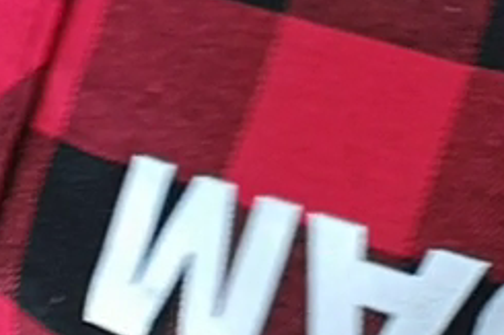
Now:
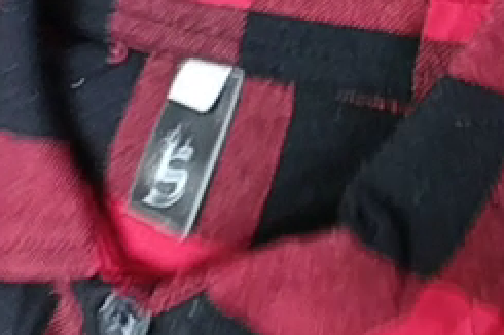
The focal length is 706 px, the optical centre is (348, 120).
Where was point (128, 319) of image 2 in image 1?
moved
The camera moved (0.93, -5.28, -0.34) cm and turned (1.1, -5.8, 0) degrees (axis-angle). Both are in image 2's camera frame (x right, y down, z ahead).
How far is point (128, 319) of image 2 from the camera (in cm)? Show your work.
In image 1: it moved, so can't triangulate
Estimated depth ≈ 14.9 cm
